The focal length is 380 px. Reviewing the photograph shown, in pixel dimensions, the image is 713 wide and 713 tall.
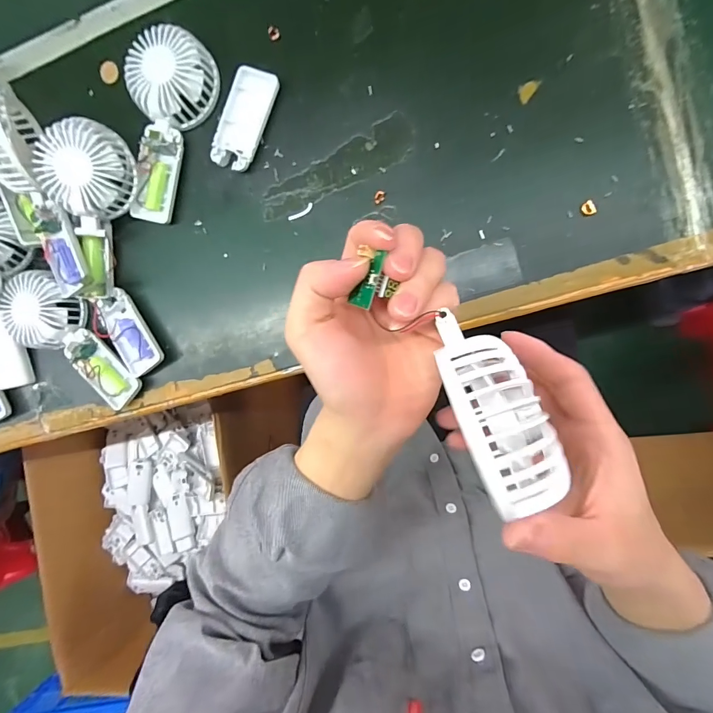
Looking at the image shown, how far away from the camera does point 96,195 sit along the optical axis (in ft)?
1.22

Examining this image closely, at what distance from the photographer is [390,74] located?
0.37 meters

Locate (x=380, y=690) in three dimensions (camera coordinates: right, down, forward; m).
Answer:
(0.016, 0.224, 0.255)

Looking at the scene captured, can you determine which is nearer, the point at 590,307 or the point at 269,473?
the point at 269,473

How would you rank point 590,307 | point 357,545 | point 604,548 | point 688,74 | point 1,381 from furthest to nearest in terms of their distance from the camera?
point 590,307 > point 1,381 > point 688,74 > point 357,545 > point 604,548

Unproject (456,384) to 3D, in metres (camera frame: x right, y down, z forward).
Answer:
(0.043, 0.012, 0.164)

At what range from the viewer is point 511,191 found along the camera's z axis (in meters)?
0.36

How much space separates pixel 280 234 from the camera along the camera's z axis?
396 mm

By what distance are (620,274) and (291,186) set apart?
1.072 feet

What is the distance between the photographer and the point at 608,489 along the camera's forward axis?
0.637 ft

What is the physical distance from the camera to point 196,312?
0.41m

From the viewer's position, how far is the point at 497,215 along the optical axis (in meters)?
0.36

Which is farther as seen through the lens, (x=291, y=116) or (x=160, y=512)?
(x=160, y=512)

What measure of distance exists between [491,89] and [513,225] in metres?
0.13

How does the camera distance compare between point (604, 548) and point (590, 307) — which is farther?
point (590, 307)

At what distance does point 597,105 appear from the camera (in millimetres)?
342

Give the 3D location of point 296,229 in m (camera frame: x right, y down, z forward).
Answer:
(-0.062, -0.131, 0.393)

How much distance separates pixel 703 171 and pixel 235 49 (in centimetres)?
45.1

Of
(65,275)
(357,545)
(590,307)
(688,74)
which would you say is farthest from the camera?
(590,307)

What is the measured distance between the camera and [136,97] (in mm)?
377

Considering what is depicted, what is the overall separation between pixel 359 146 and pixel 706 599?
43.9 centimetres

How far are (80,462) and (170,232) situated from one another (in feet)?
2.04

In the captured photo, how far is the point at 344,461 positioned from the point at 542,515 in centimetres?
10.6
